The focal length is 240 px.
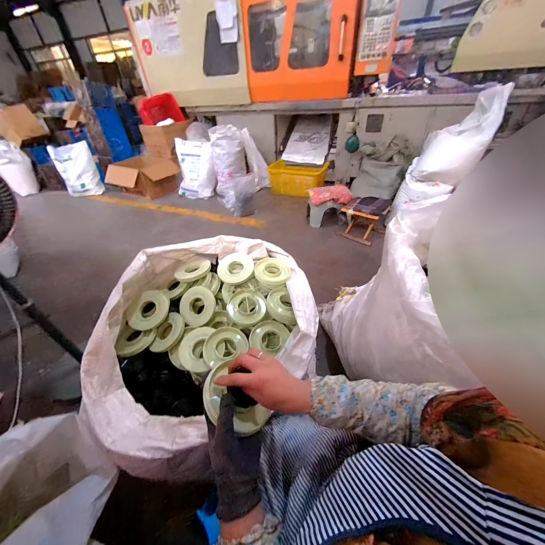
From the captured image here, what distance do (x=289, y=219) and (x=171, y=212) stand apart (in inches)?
48.66

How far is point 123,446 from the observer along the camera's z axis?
0.489 meters

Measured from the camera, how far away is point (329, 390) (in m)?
0.385

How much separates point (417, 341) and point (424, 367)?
0.069 meters

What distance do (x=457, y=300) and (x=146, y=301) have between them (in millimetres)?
1109

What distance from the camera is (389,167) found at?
7.510 ft

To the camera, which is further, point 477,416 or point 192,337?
point 192,337

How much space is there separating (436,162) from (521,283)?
63.28 inches

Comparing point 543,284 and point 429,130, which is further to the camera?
point 429,130

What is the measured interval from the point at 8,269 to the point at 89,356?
167.0cm

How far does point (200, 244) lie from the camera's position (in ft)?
2.856

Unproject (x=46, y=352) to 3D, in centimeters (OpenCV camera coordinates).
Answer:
(-98.2, 34.9, 102.9)

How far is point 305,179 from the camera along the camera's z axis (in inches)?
104.08

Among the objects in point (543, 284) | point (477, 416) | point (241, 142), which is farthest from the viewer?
point (241, 142)

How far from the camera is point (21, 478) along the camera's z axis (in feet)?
2.804

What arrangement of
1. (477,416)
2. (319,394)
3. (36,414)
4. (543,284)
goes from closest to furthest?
(477,416), (319,394), (543,284), (36,414)

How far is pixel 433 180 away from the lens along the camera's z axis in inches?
73.86

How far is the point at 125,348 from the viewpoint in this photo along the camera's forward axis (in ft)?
2.477

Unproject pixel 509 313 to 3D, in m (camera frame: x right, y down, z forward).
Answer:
(0.791, 0.136, 0.788)

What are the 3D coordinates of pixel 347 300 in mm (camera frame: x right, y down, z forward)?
(344, 130, 1080)

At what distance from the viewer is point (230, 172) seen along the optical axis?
8.545ft

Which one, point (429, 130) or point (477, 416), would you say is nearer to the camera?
point (477, 416)

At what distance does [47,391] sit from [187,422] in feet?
3.029
